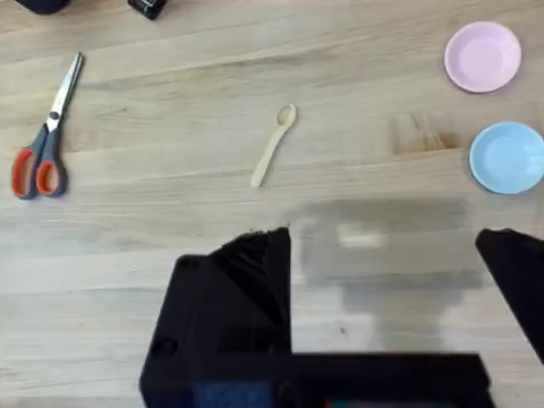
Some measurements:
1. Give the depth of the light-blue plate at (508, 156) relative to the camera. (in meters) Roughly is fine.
0.44
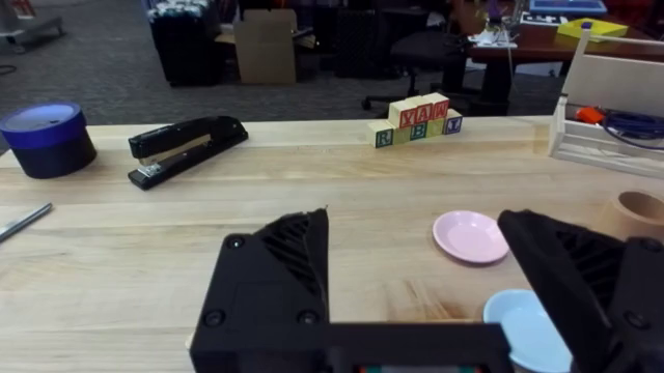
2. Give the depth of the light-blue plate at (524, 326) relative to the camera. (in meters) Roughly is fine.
0.32
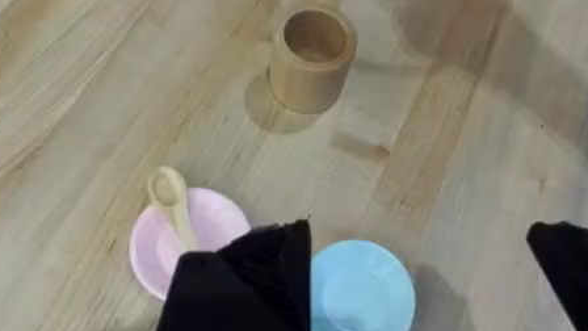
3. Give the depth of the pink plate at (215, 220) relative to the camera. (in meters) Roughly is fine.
0.33
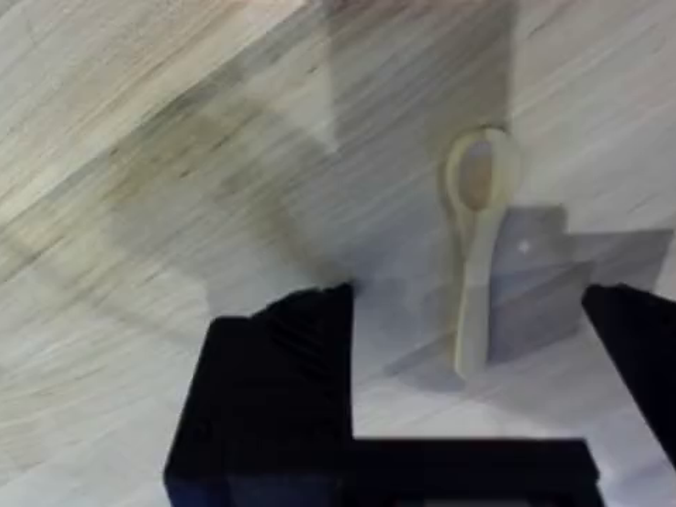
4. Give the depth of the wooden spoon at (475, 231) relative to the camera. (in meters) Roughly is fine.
0.19
